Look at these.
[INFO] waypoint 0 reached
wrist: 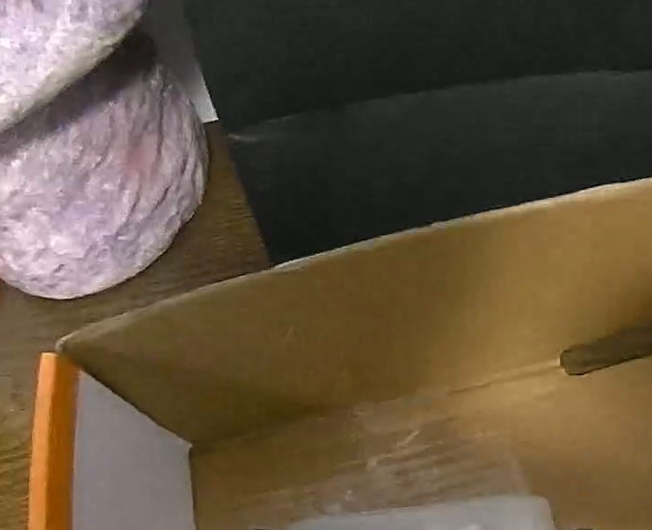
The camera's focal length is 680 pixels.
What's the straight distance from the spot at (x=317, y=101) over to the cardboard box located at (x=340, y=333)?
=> 7 cm
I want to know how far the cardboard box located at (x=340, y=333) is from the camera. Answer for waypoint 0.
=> 18 cm
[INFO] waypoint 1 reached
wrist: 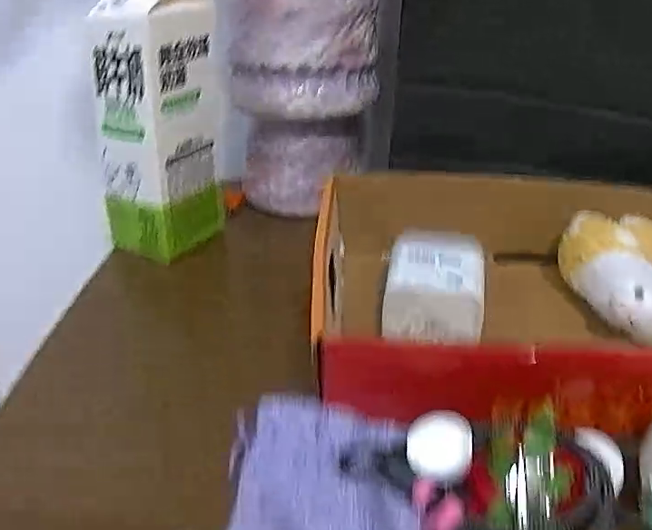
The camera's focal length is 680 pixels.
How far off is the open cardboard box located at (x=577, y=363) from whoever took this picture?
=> 32 cm
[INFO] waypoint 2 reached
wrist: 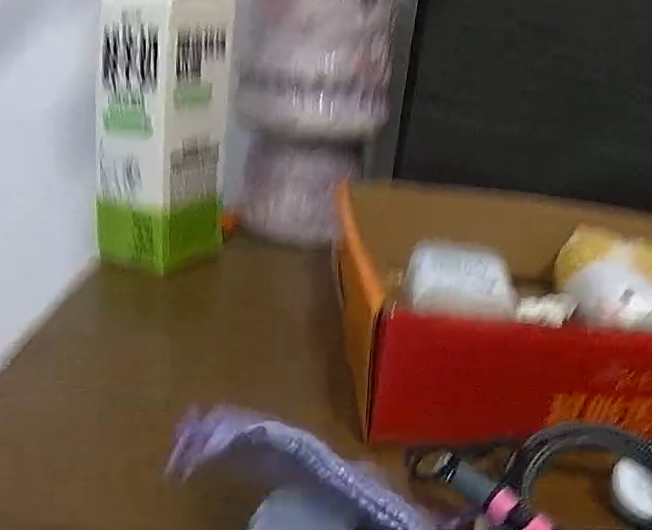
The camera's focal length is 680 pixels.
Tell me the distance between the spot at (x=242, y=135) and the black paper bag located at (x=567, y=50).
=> 29 cm
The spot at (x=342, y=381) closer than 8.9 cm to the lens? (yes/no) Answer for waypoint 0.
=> No
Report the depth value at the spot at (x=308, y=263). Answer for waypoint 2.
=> 52 cm
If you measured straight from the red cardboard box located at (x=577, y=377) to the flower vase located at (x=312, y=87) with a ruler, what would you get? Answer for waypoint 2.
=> 32 cm
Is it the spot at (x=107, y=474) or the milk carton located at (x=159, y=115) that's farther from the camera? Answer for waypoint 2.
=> The milk carton located at (x=159, y=115)
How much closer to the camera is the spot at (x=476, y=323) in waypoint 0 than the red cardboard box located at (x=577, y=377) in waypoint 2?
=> 11 cm
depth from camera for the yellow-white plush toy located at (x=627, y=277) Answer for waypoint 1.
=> 42 cm
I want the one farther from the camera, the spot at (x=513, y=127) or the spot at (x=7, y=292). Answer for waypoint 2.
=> The spot at (x=7, y=292)
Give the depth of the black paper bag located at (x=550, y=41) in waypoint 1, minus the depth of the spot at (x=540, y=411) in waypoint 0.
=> 32 cm
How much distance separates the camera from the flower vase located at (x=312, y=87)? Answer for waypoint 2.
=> 51 cm
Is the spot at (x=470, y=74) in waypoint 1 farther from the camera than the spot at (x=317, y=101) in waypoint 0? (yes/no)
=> Yes
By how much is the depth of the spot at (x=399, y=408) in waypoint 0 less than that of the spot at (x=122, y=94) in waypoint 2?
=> 25 cm
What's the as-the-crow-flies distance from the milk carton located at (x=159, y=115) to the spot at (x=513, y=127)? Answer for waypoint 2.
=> 27 cm
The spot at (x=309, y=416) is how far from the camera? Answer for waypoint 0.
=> 20 cm
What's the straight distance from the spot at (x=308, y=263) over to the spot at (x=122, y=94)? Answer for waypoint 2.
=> 19 cm
